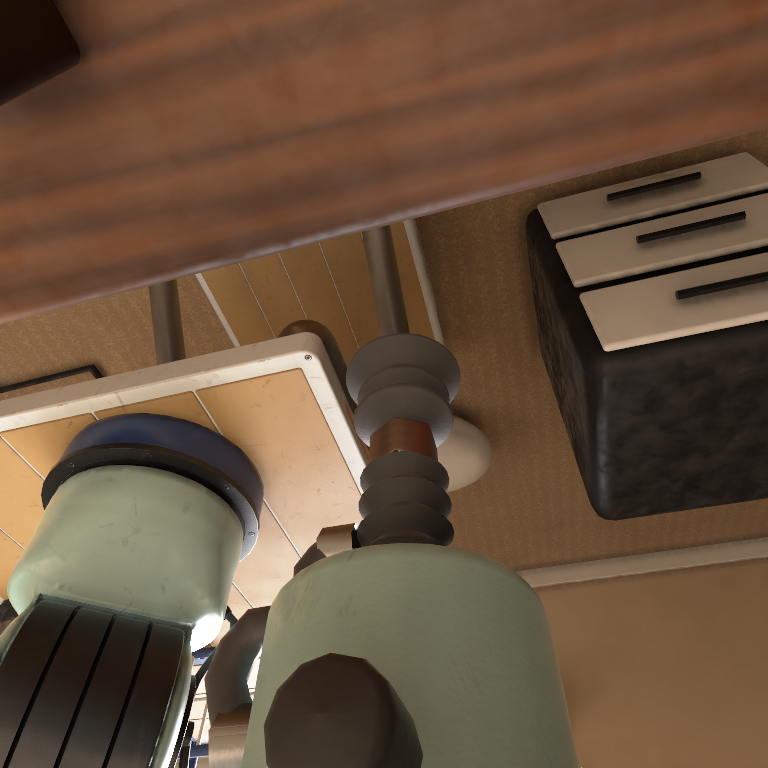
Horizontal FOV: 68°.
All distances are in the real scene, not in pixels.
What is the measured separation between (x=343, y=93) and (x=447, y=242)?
3.136 ft

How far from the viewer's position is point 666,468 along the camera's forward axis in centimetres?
103.7

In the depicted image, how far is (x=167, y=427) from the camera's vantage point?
439mm

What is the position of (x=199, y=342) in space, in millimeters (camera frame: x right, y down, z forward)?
(-520, -117, 1609)

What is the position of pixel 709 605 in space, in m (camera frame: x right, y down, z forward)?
(1.176, 0.800, 2.062)

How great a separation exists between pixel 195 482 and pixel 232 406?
6.3 centimetres

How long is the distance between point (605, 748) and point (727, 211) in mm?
1677

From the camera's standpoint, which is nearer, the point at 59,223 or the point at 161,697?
the point at 161,697

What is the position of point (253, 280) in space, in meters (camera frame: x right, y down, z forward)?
(-0.301, -0.239, 1.317)

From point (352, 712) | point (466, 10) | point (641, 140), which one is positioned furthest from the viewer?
point (641, 140)

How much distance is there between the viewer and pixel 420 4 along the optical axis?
1.415 feet

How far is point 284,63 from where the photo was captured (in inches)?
18.04

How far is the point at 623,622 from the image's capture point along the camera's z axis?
6.883 feet

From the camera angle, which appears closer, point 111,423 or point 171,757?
point 171,757

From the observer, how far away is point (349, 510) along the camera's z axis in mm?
525

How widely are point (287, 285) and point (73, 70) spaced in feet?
2.83

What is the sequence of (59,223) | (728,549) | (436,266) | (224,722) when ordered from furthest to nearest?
1. (728,549)
2. (436,266)
3. (59,223)
4. (224,722)

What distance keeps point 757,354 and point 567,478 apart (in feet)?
3.83

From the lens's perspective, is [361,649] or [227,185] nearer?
[361,649]

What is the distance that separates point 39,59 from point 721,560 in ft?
8.15

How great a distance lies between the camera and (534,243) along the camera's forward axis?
124.6 centimetres

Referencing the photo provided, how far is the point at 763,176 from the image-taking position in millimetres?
1110

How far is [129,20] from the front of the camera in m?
0.44
